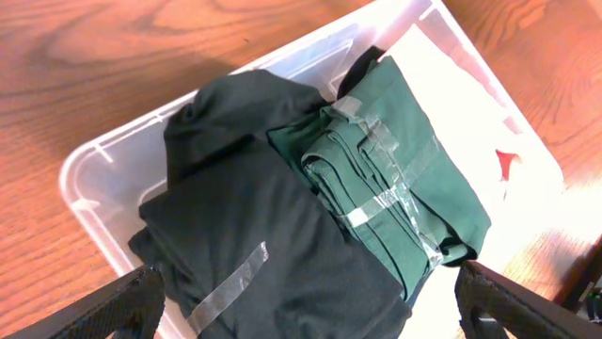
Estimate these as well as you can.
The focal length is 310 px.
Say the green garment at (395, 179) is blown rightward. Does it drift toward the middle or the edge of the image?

the edge

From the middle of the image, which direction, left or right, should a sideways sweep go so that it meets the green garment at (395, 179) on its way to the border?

right

